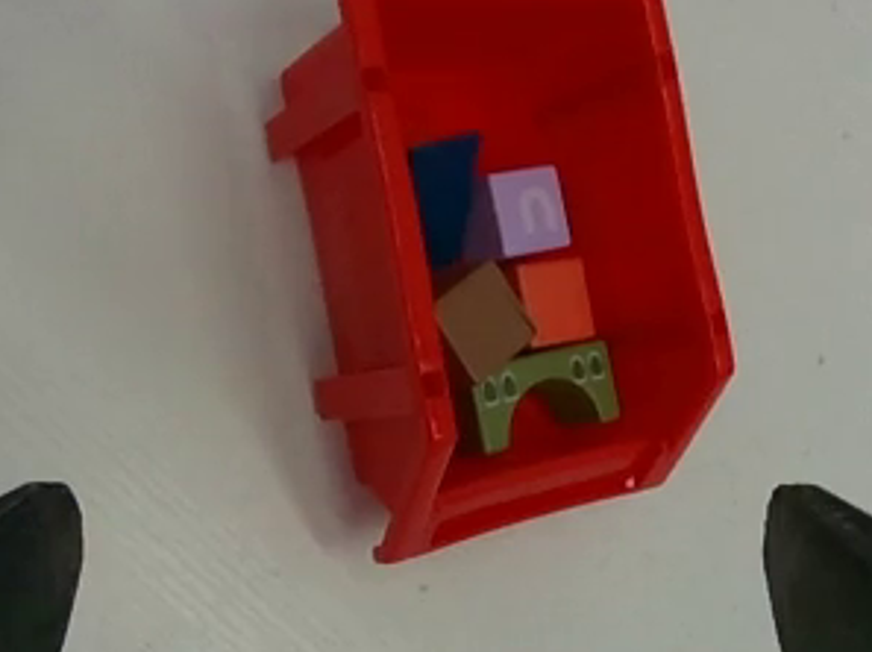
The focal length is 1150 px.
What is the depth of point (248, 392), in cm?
37.9
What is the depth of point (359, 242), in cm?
36.1
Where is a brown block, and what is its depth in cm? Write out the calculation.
Pixel: (482, 315)
Endpoints: (459, 279), (509, 362)
Size in the image = √((509 − 459)² + (362 − 279)²) = 97 px
Real size ≈ 3.0 cm
Depth = focal length × real size ÷ size in the image = 1150 × 3.0 ÷ 97 = 35.6 cm
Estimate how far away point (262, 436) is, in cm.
38.0
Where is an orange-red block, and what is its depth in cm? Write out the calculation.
Pixel: (556, 298)
Endpoints: (546, 261), (560, 341)
Size in the image = √((560 − 546)² + (341 − 261)²) = 81 px
Real size ≈ 2.9 cm
Depth = focal length × real size ÷ size in the image = 1150 × 2.9 ÷ 81 = 41.2 cm
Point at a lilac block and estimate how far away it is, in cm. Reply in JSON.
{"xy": [529, 209], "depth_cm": 40.5}
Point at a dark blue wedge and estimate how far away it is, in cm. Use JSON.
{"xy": [444, 195], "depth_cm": 39.4}
